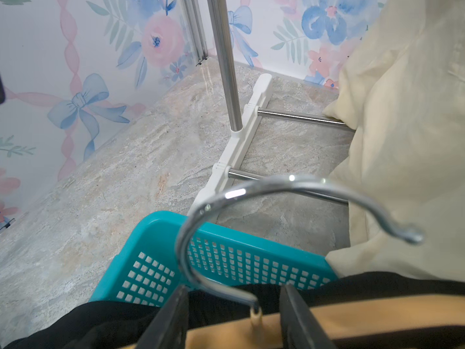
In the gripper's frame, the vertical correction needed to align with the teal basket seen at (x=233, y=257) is 5 in down.
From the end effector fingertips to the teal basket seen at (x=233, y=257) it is 7 in.
